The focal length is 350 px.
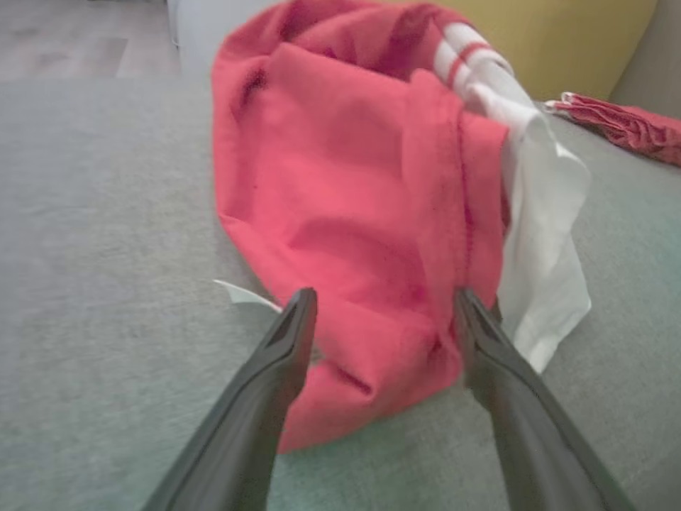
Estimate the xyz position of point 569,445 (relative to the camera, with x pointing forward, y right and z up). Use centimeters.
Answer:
(5.5, 4.1, -3.4)

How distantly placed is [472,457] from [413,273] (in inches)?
2.84

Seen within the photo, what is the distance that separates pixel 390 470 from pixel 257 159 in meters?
0.152

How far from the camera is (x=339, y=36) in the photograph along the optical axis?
162mm

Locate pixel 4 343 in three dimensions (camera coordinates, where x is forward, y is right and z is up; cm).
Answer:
(12.6, -11.5, -3.0)

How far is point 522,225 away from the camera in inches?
4.49

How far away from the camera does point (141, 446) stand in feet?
0.359

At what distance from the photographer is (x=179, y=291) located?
0.149 metres

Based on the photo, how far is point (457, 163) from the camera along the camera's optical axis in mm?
102

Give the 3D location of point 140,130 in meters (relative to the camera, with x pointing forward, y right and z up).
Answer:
(0.239, -0.128, 0.080)

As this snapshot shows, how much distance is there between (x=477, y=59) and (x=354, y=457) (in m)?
0.145

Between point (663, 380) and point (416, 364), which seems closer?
point (416, 364)

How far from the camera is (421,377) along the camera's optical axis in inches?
4.67

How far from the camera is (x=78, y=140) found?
22.3 centimetres

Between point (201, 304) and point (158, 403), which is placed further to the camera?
point (201, 304)

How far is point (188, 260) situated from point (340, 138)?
8.5 centimetres

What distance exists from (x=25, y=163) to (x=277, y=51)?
5.85 inches

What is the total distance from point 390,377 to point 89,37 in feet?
8.217

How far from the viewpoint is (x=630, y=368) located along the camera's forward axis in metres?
0.155

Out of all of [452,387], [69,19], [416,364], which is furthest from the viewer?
[69,19]

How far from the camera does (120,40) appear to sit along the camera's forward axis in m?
1.921

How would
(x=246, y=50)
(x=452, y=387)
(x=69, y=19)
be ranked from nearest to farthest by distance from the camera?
1. (x=452, y=387)
2. (x=246, y=50)
3. (x=69, y=19)

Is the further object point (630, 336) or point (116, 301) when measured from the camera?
point (630, 336)
